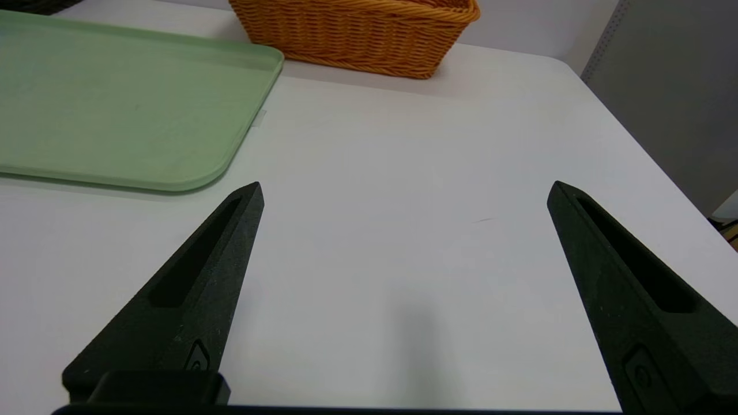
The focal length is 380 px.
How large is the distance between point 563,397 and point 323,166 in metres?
0.223

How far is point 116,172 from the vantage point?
0.269 metres

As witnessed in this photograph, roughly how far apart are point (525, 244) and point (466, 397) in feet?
0.409

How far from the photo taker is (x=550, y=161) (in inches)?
13.99

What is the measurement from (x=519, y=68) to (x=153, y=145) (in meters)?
0.480

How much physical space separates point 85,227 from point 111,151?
0.081 metres

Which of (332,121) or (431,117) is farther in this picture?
(431,117)

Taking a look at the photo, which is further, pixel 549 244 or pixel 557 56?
pixel 557 56

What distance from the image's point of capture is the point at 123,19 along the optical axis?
19.20 inches

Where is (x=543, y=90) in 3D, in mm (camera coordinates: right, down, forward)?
(223, -155, 483)

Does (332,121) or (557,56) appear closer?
(332,121)

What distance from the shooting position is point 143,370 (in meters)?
0.057

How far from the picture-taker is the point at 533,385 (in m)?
0.190

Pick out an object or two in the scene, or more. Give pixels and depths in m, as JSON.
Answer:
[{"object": "tray", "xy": [115, 104], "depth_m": 0.333}, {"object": "orange basket", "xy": [357, 29], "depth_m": 0.413}]

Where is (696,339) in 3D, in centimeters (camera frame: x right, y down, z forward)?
(5.8, 2.3, 6.6)

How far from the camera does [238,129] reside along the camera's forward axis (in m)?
0.327

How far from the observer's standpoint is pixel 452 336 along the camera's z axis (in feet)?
0.674

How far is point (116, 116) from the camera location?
1.048 ft
